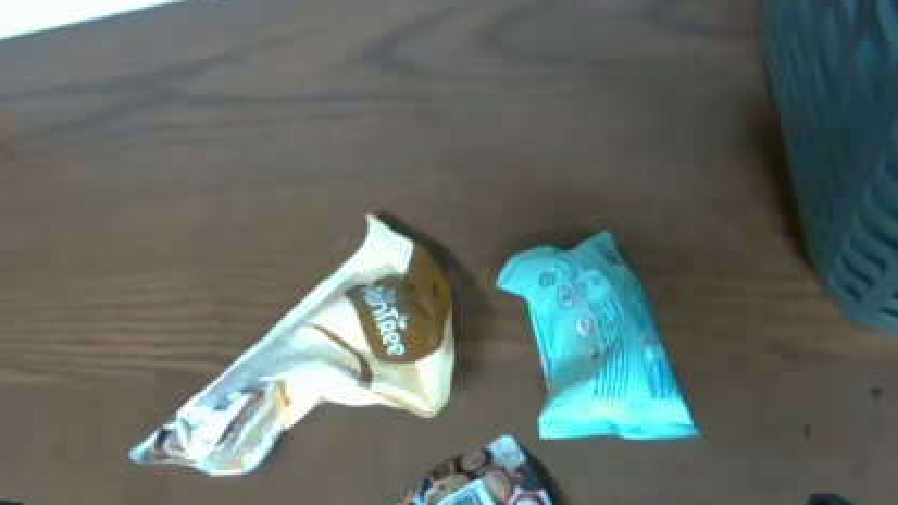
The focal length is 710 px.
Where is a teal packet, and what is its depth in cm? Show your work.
Position in the image: (612, 384)
Edges: (567, 251), (618, 433)
Size in pixels = sqrt((618 - 567)^2 + (433 - 251)^2) = 189 px
Actual size ≈ 10.0 cm
Distance = focal length * actual size / size in pixels = 710 * 10.0 / 189 = 37.6 cm
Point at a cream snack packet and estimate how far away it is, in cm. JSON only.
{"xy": [355, 349], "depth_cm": 39.8}
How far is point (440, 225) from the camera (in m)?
0.466
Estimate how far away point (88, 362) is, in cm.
51.4
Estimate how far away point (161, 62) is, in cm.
60.9
